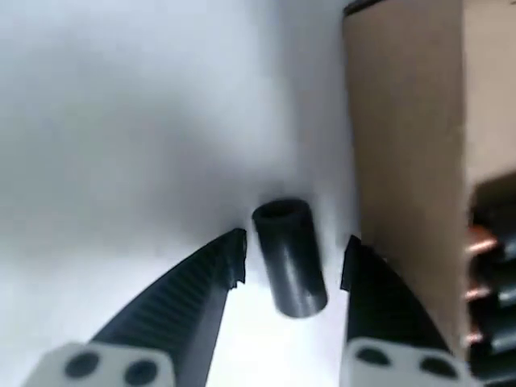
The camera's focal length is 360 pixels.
I'm about to grab the black sleeve at pixel (289,257). How wide is it? [centimeters] -> 2.0 cm.
what length is the black sleeve at pixel (289,257)
[centimeters] -> 4.4 cm.
I'm trying to figure out if the black sleeve at pixel (289,257) or the cardboard box at pixel (403,120) is closer to the camera. Which? -> The cardboard box.
